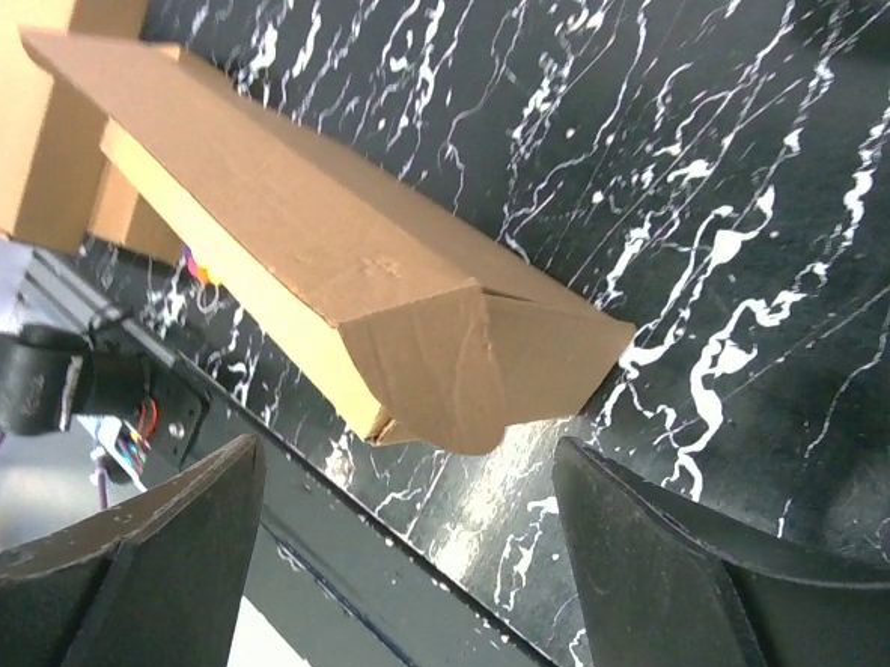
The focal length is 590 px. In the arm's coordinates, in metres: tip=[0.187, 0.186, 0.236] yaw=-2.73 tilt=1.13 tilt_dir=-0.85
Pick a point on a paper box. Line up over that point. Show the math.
Paper box: at (435, 339)
Where the gripper would land: (459, 447)
Offset right in the picture ≈ -0.003 m
Offset up in the picture ≈ 0.031 m
Picture right, in the arm's axes = (cos(yaw), sin(yaw)) = (cos(-2.73), sin(-2.73)) = (-0.916, -0.400)
Picture up, in the arm's axes = (-sin(yaw), cos(yaw)) = (0.400, -0.916)
Move = offset right × picture right + offset up × picture up = -0.003 × (-0.916, -0.400) + 0.031 × (0.400, -0.916) = (0.015, -0.027) m
New position = tip + move = (0.187, 0.186) + (0.015, -0.027) = (0.202, 0.159) m
Length of the move = √(0.015² + (-0.027)²) = 0.031 m
Already lined up (within 0.02 m)? 0.031 ≥ 0.02, so no
